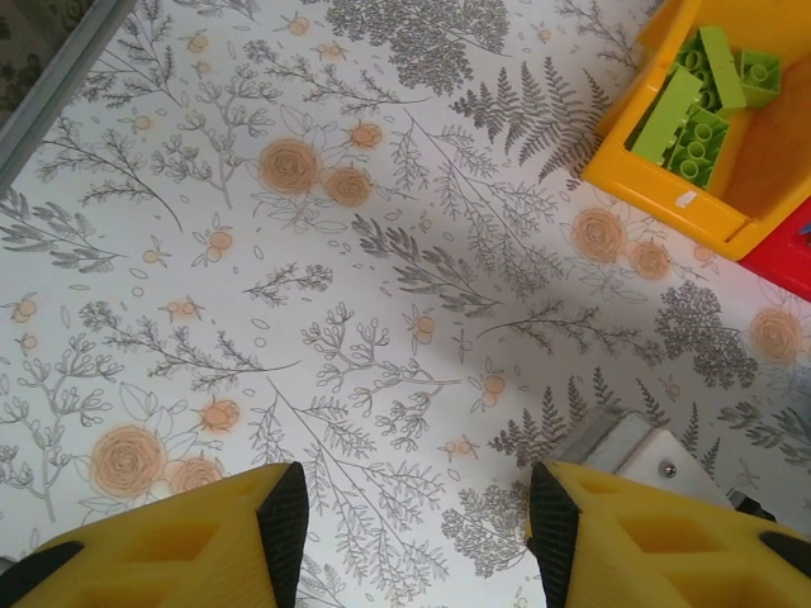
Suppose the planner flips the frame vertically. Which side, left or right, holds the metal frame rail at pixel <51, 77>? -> left
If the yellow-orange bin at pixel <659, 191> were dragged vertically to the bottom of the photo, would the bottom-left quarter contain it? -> no
